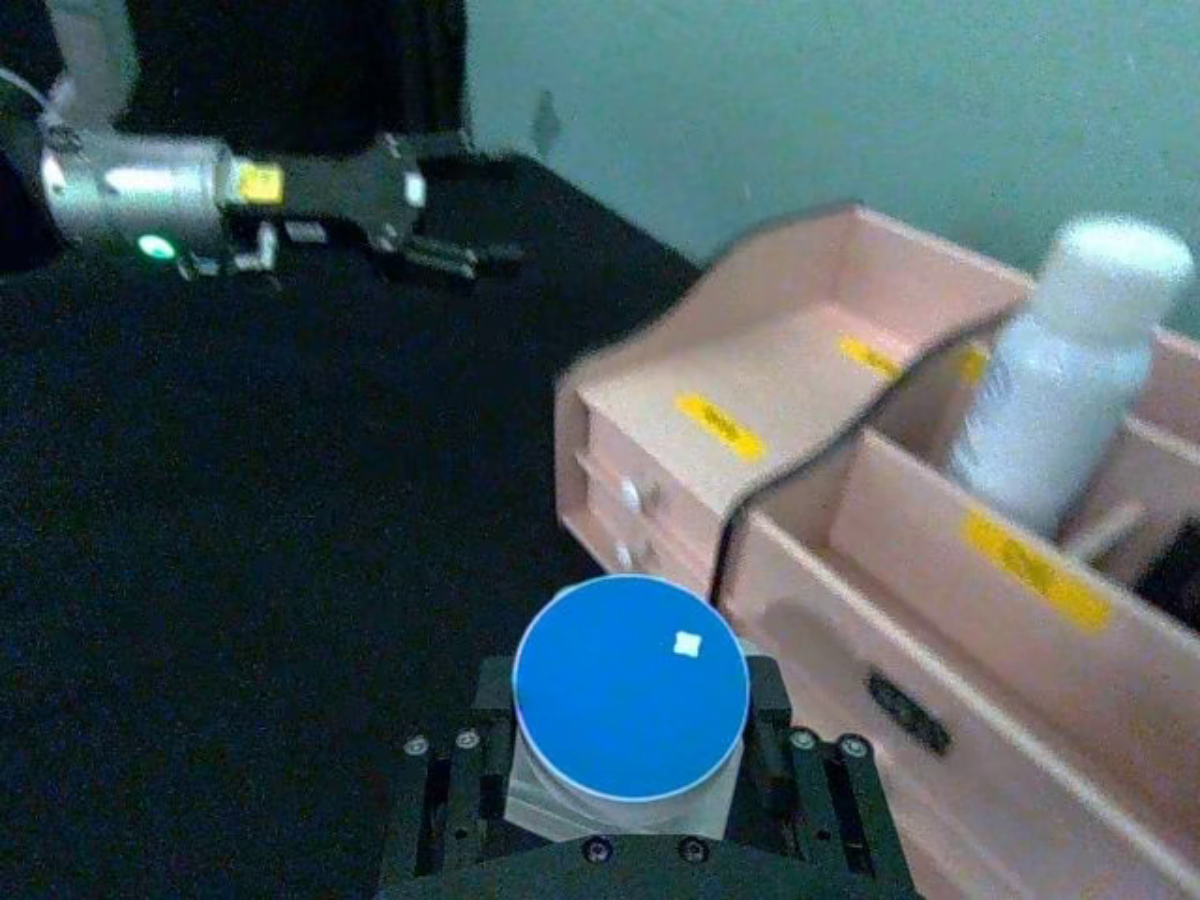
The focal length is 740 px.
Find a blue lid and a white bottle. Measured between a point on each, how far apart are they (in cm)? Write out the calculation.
Blue lid: at (630, 675), depth ≈ 15.0 cm
White bottle: at (1069, 370), depth ≈ 22.4 cm
Offset in the image plane ≈ 15.5 cm
Depth offset = 22.4 - 15.0 = 7.4 cm
Straight-line distance = sqrt(offset in the image plane^2 + depth offset^2) = sqrt(15.5^2 + 7.4^2) = 17.2 cm
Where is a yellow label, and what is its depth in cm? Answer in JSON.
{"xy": [1090, 610], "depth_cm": 22.6}
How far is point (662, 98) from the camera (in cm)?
62.6
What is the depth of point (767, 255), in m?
0.364
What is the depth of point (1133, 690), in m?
0.223
